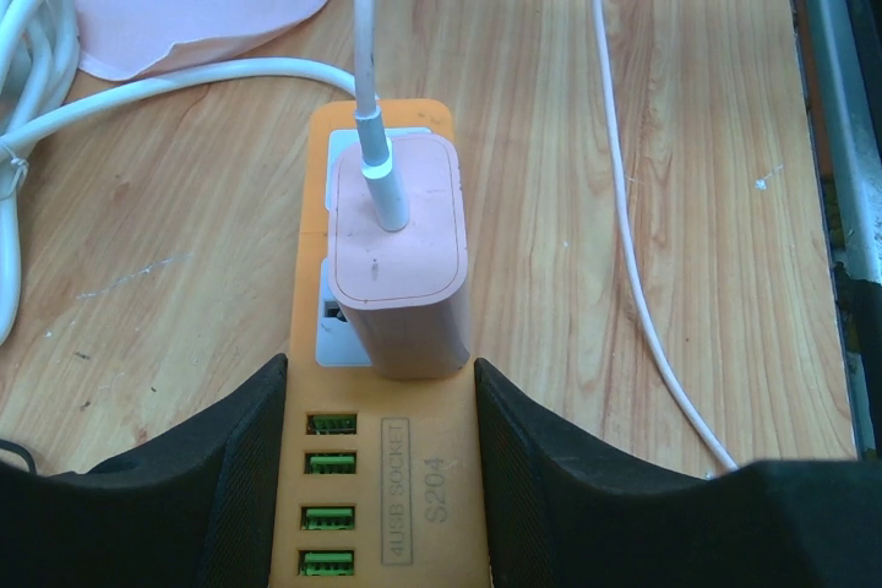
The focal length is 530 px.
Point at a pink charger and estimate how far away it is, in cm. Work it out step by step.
Location: (399, 288)
Edges: (330, 259), (466, 254)
Span in pixels = sqrt((466 - 330)**2 + (259 - 254)**2) = 136 px
Actual span ~ 2.6 cm
Distance = focal length * actual span / span in pixels = 530 * 2.6 / 136 = 10.1 cm
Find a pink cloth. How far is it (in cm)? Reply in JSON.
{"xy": [147, 37], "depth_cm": 24.9}
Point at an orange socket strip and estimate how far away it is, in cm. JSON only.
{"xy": [413, 544], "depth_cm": 11.6}
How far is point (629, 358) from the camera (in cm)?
16.5
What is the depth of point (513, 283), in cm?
18.0
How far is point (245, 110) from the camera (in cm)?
22.9
